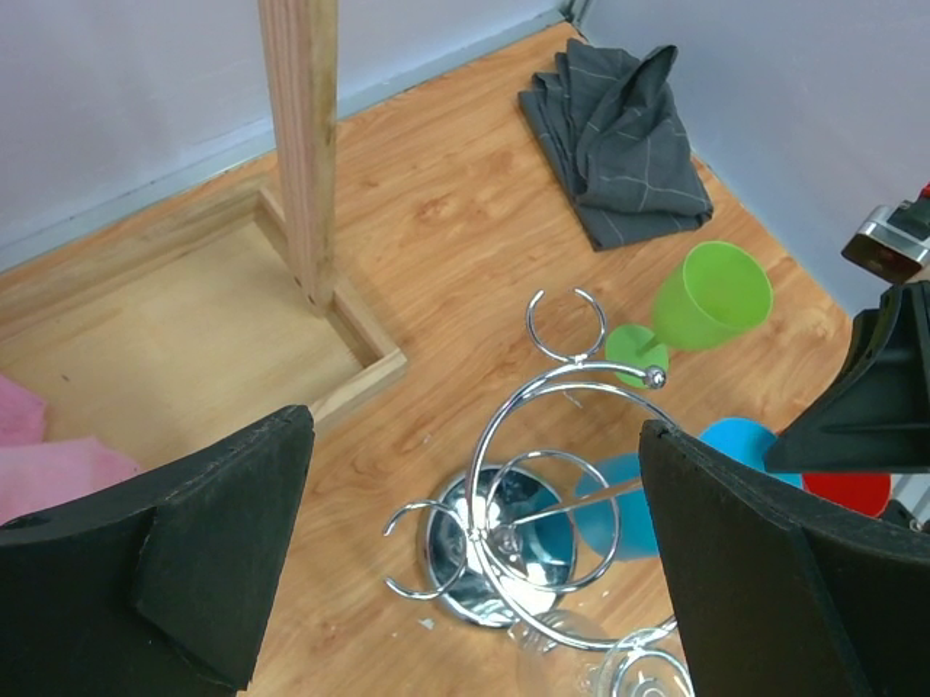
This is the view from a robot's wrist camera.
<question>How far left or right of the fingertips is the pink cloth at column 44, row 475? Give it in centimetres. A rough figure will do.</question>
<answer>22 cm to the left</answer>
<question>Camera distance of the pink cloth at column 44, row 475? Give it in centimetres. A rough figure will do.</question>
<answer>about 29 cm</answer>
